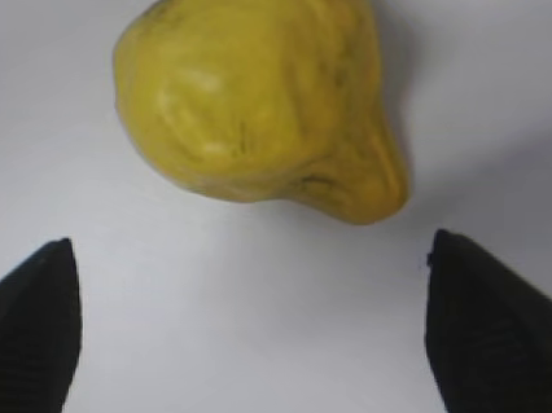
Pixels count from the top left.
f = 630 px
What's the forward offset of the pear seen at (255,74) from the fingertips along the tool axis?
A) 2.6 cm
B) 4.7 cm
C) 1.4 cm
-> A) 2.6 cm
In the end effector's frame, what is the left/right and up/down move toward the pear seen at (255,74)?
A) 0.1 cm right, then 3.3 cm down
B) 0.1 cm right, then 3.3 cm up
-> B) 0.1 cm right, then 3.3 cm up
